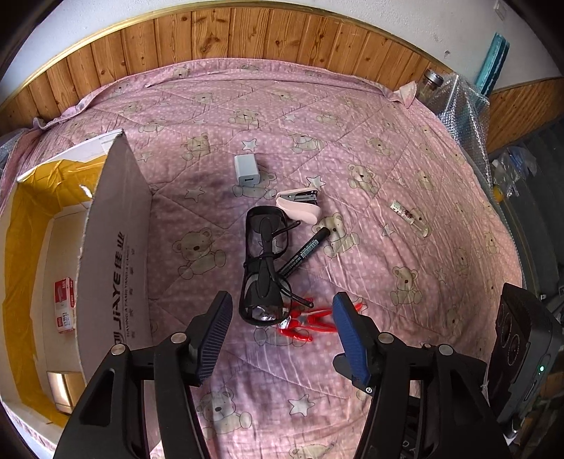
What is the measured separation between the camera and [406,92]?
0.51 metres

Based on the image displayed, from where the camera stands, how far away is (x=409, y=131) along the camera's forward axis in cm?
46.2

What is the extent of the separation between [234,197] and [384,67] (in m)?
0.65

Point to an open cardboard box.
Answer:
(116,248)

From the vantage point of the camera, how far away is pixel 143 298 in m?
0.19

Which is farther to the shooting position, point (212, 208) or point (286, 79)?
point (286, 79)

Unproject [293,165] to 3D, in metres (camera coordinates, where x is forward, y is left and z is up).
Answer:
(0.325, -0.017, 0.116)

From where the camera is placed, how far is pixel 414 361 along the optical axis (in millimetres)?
64

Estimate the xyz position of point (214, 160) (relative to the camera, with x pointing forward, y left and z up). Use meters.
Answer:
(0.305, 0.103, 0.121)

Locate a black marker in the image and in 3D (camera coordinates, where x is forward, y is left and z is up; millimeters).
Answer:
(304, 252), at (251, -26, -16)

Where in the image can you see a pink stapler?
[299, 207]

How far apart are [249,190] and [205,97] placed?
294 mm

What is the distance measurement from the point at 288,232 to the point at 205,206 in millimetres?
115

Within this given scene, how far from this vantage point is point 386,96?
0.54 meters

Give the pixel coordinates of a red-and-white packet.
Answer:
(65, 304)

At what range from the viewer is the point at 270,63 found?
1.409 feet

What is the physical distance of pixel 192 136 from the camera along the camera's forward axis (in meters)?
0.32

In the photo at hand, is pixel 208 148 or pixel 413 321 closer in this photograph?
pixel 413 321

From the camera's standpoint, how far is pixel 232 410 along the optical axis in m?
0.17

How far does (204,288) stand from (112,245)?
11.3 centimetres

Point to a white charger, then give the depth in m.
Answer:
(246, 169), 0.285 m

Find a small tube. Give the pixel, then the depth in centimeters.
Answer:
(410, 218), 30.9 centimeters

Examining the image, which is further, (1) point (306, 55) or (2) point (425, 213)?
(1) point (306, 55)
